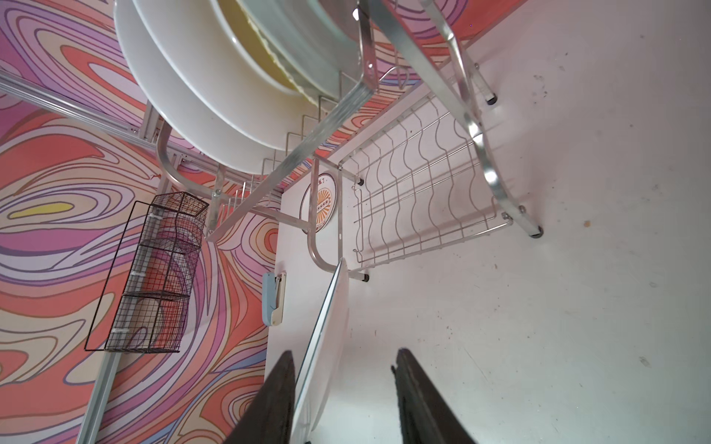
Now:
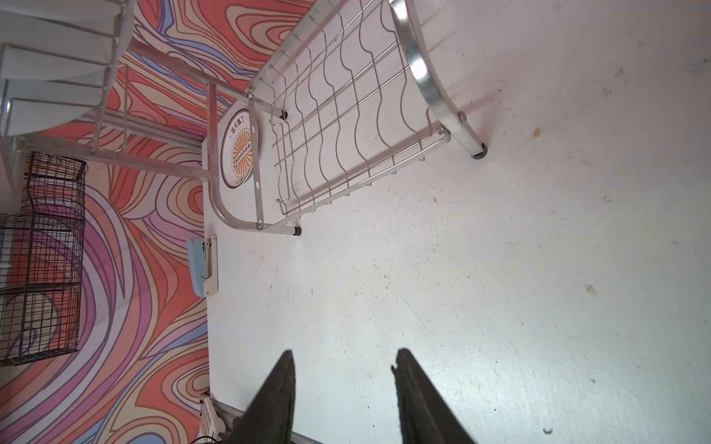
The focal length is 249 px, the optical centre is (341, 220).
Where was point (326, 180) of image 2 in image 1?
[399, 239]
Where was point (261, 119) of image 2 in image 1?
[342, 183]
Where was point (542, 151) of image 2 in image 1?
[592, 238]
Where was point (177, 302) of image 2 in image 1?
[244, 327]
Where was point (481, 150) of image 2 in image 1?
[538, 232]
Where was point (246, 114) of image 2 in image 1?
[327, 178]
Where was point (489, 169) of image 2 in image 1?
[545, 247]
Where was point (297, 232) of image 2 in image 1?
[365, 279]
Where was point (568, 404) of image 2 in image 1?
out of view
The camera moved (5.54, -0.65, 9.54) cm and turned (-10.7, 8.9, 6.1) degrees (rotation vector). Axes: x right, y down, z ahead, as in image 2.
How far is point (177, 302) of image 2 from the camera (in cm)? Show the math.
In image 1: (244, 327)
Lens distortion: small
Without the rotation = (244, 327) rotated by (10.7, -8.9, -6.1) degrees = (214, 292)
Shift in x = 214 - 177 = 37 px
Pixels from centre = 214 - 341 = -127 px
Depth = (focal length * move right - pixels from centre * move ahead) / shift = (249 * 5.54 - (-127) * 9.54) / 37 = (1379.46 - (-1211.58)) / 37 = 2591.04 / 37 = 70.0 cm
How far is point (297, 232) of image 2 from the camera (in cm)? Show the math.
In image 1: (365, 279)
Lens distortion: small
Without the rotation = (365, 279) rotated by (10.7, -8.9, -6.1) degrees = (330, 231)
Shift in x = 330 - 297 = 33 px
Pixels from centre = 330 - 341 = -11 px
Depth = (focal length * move right - pixels from centre * move ahead) / shift = (249 * 5.54 - (-11) * 9.54) / 33 = (1379.46 - (-104.94)) / 33 = 1484.4 / 33 = 45.0 cm
